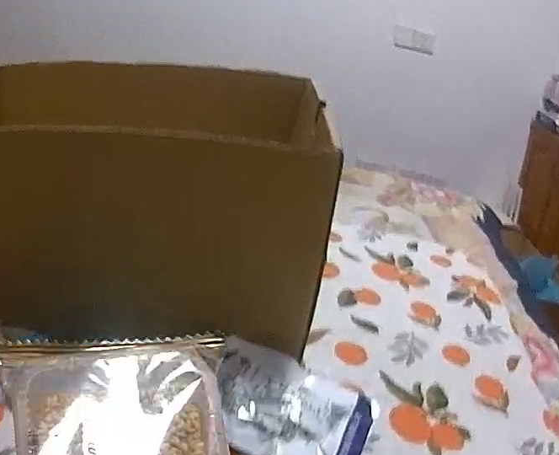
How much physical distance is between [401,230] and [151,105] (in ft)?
2.93

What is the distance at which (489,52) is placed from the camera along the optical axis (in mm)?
1997

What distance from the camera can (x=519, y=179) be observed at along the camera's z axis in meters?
2.16

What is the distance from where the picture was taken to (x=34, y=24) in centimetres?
196.9

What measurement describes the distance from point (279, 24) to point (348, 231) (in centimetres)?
174.9

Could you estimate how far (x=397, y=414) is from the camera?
25.6 centimetres

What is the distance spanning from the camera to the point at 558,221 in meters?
1.80

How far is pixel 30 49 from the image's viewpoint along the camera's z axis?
6.617ft

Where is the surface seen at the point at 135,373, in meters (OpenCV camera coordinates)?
(-0.035, 0.035, 0.118)

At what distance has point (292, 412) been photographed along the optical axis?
22.2 cm

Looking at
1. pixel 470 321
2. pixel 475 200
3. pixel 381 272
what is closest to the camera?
pixel 470 321

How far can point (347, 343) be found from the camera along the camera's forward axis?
0.31 m

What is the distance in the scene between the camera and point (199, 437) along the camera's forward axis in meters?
0.11

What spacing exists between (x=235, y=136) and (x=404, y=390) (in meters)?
0.26

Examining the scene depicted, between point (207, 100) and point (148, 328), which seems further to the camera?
point (207, 100)

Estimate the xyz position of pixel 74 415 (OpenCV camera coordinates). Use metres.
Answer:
(-0.046, 0.042, 0.105)

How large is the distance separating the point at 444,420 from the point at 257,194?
15.5 cm

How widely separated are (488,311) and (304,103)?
21.3cm

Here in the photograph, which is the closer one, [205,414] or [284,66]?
[205,414]

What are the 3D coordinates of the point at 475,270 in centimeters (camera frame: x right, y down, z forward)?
(17.0, 2.8, 42.6)

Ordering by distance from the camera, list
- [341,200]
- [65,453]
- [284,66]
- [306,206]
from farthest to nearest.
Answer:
1. [284,66]
2. [341,200]
3. [306,206]
4. [65,453]

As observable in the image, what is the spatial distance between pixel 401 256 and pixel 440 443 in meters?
0.21

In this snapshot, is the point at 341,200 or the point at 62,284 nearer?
the point at 62,284
